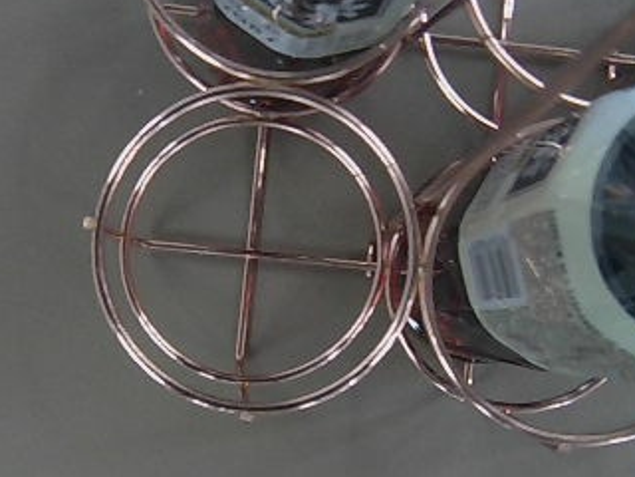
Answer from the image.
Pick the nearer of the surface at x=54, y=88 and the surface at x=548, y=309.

surface at x=548, y=309

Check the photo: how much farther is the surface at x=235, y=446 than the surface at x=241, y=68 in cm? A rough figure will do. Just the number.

5

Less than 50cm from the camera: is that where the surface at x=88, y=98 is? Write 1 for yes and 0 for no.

1

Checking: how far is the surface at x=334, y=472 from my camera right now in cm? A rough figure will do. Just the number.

35

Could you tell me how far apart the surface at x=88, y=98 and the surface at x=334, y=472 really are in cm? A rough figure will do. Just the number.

17

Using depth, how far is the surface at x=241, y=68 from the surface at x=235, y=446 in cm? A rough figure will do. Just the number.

14

